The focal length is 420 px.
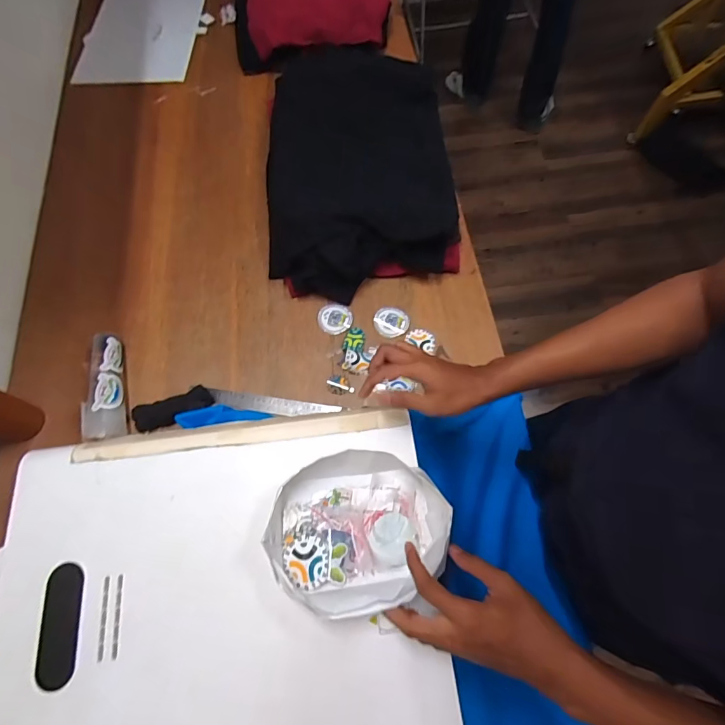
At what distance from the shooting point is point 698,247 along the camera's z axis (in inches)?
64.73

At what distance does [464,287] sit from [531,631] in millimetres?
571

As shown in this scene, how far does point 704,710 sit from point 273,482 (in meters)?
0.442

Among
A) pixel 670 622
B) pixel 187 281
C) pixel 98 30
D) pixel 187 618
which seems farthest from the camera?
pixel 98 30

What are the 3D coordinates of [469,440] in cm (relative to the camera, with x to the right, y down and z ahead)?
(18.5, 13.6, 72.1)

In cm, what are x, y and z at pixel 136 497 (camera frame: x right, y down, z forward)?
(-27.6, 16.5, 50.9)

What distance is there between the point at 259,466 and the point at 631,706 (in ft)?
1.381

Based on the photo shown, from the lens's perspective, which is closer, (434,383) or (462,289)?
(434,383)

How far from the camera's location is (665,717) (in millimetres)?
321

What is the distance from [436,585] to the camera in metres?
0.394

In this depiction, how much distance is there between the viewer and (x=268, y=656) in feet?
1.483

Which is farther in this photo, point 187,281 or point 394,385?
point 187,281

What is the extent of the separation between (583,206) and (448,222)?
1432 millimetres

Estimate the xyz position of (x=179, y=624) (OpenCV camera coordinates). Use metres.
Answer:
(-0.203, 0.292, 0.463)

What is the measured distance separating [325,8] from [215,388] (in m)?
0.961

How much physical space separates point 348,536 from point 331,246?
481mm

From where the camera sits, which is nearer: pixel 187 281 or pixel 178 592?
pixel 178 592

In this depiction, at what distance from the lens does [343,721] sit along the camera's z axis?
1.407ft

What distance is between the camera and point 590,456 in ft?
1.446

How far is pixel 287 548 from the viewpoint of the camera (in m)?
0.474

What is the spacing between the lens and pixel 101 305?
2.665ft

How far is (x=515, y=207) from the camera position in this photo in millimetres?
1808

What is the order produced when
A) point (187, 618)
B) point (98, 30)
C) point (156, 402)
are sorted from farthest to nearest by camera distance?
1. point (98, 30)
2. point (156, 402)
3. point (187, 618)
